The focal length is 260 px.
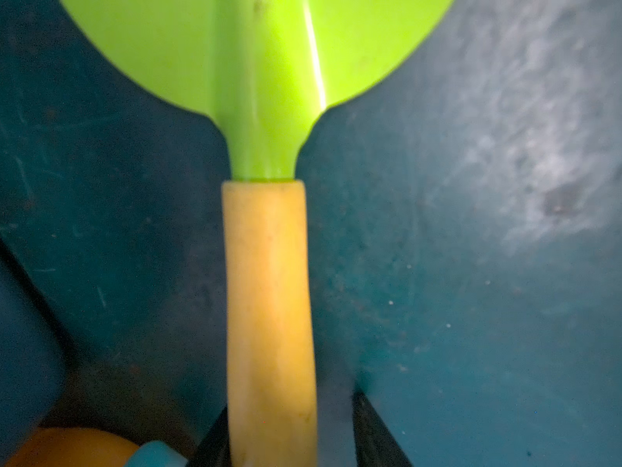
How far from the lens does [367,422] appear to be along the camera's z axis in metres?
0.076

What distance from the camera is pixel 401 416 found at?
0.098 m

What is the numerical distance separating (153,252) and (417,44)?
0.083 metres

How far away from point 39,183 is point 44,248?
22 millimetres

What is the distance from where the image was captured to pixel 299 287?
6.3 cm

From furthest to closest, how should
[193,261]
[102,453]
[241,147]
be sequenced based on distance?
1. [102,453]
2. [193,261]
3. [241,147]

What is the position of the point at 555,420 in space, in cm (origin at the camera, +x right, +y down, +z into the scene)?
(8.1, 5.8, 8.8)

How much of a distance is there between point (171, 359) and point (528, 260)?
121 millimetres

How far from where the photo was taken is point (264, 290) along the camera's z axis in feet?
0.193

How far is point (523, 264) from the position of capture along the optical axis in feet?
0.218

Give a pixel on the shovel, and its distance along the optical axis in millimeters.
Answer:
(268, 283), 59 millimeters

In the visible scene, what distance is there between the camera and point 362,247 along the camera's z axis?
6.9 centimetres

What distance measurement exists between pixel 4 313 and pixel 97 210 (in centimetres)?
4.7

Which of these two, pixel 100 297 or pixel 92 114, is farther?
pixel 100 297

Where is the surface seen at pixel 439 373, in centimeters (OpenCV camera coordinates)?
(4.2, 4.3, 8.6)

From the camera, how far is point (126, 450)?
115 millimetres

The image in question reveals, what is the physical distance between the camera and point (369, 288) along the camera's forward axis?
0.075m

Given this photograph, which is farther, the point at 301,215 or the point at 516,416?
the point at 516,416
